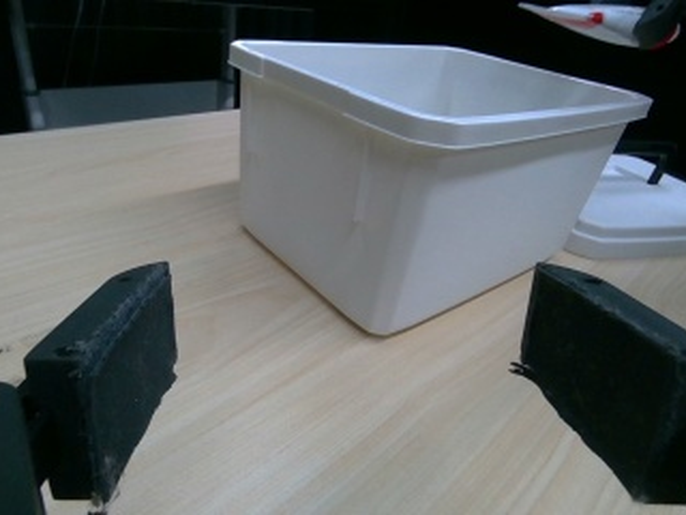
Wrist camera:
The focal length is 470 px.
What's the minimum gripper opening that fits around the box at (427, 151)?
24.8 centimetres
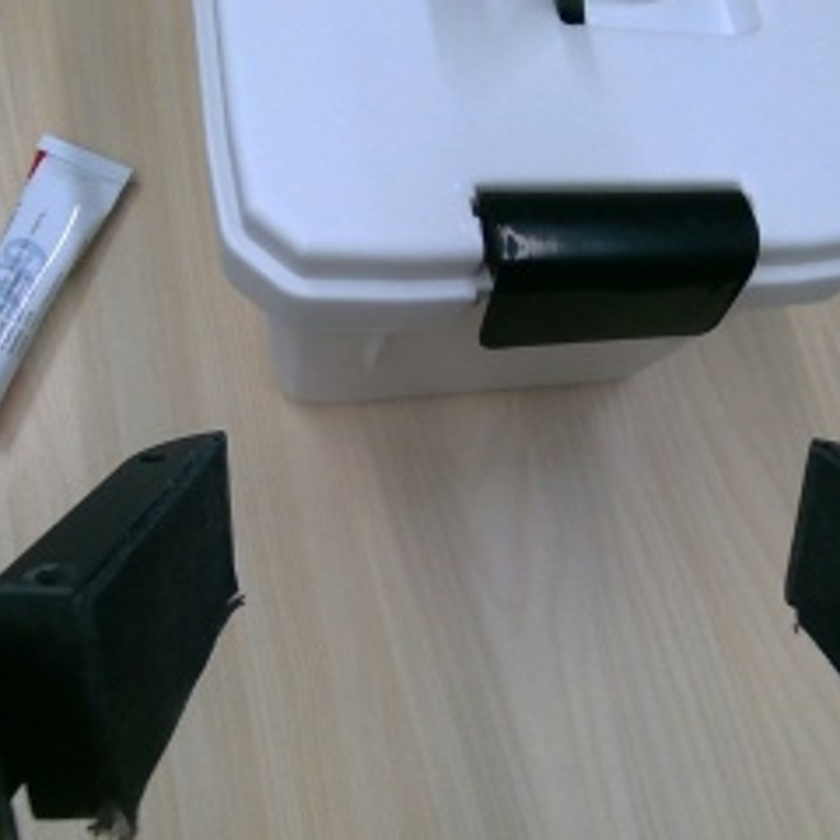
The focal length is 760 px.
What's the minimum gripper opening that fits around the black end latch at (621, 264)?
3.5 centimetres
